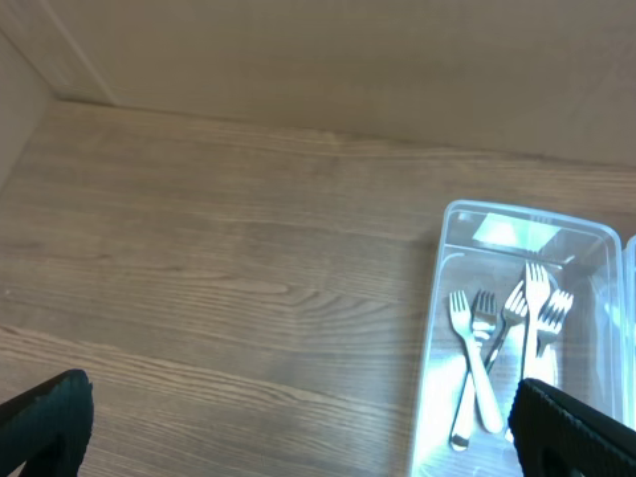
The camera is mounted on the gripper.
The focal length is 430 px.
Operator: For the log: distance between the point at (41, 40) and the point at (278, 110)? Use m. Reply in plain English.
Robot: 0.342 m
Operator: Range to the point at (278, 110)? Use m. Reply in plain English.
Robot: 0.635 m or so.
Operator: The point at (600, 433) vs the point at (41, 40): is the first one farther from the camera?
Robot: no
